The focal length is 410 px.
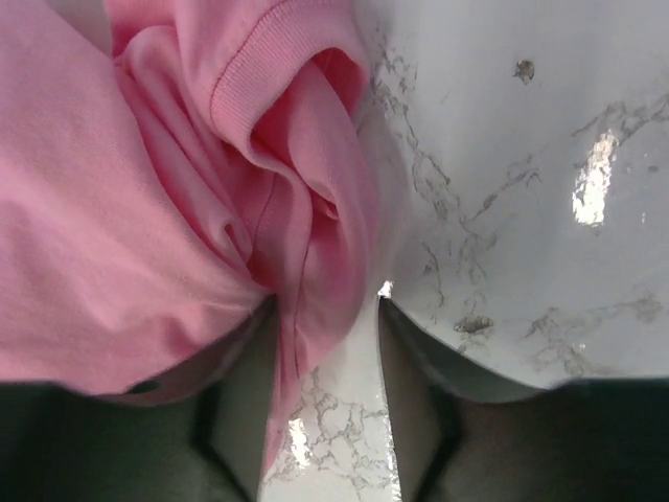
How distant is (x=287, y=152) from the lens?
0.392 feet

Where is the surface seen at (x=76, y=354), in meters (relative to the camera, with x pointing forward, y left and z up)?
(0.145, 0.092, -0.037)

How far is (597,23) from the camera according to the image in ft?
0.328

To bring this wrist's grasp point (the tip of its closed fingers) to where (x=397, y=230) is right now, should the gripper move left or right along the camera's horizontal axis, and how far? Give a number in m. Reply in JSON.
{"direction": "right", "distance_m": 0.025}

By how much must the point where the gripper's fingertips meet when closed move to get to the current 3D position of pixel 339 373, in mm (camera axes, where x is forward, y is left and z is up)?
(32, -5, -33)

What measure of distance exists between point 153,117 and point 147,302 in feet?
0.190

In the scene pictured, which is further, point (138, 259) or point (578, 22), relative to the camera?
point (138, 259)

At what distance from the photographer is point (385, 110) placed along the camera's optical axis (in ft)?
0.426

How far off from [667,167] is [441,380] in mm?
85

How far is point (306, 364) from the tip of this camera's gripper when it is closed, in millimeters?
28

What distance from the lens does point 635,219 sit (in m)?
0.111

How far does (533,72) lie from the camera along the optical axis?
0.109 meters

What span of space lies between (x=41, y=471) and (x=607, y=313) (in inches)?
5.54

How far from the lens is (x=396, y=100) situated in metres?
0.127

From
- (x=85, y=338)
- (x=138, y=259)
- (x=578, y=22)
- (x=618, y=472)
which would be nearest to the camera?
(x=618, y=472)

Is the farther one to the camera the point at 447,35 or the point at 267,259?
the point at 267,259

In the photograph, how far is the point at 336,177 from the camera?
0.120 metres

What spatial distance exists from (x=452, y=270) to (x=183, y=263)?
3.44 inches

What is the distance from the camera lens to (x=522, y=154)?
0.386ft

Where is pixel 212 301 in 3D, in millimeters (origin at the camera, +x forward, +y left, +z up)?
(130, 38, -16)

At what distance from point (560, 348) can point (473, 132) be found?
77 mm

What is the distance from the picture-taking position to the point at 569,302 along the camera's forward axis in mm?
127

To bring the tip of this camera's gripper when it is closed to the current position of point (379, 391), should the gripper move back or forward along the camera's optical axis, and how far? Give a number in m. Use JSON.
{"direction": "forward", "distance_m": 0.025}

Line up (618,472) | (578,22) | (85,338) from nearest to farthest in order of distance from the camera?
(618,472) < (578,22) < (85,338)

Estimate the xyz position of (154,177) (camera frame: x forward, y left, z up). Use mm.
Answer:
(113, 50, 21)

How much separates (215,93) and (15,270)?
0.090 m

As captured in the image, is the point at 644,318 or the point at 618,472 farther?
the point at 644,318
